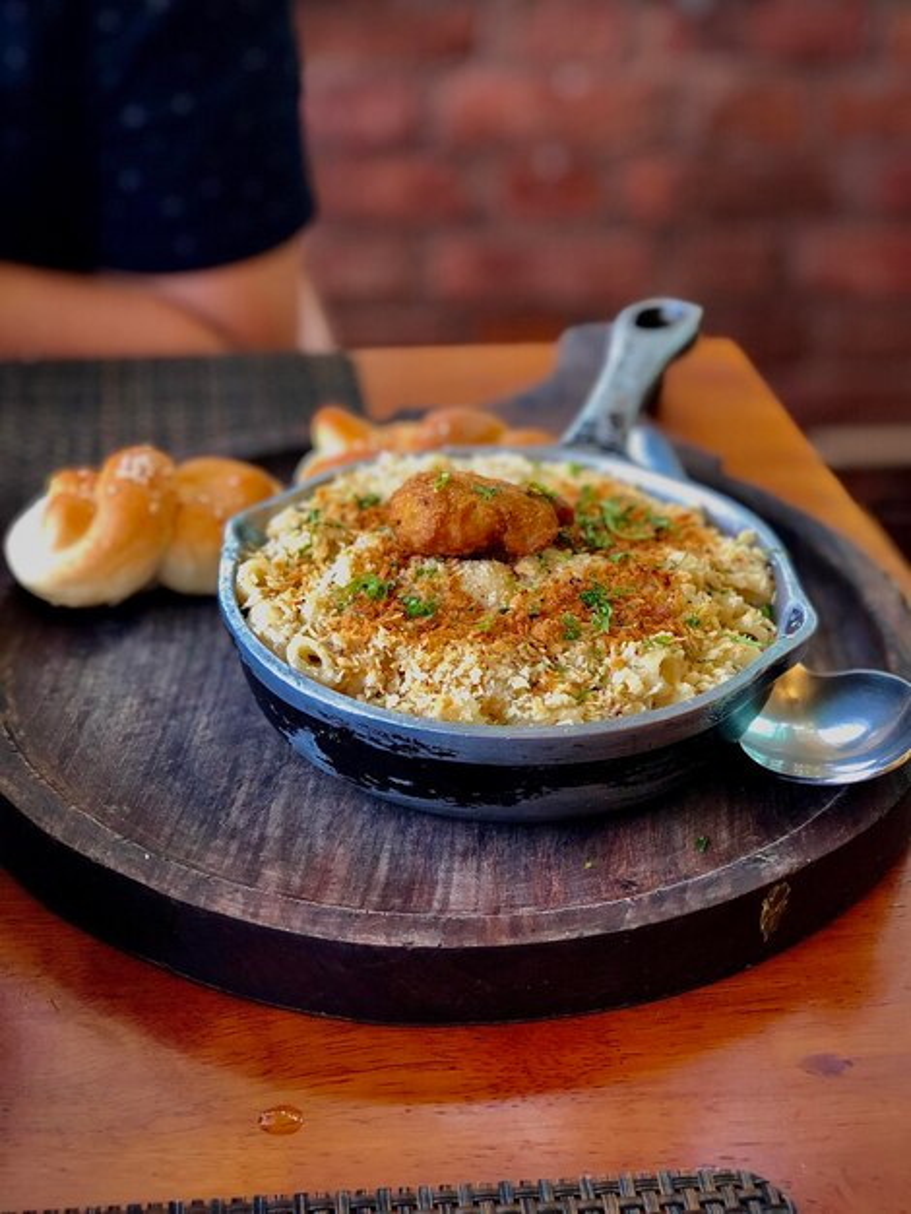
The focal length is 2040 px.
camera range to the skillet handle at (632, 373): 0.70 m
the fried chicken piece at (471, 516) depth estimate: 0.58 m
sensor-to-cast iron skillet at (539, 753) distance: 0.53 m
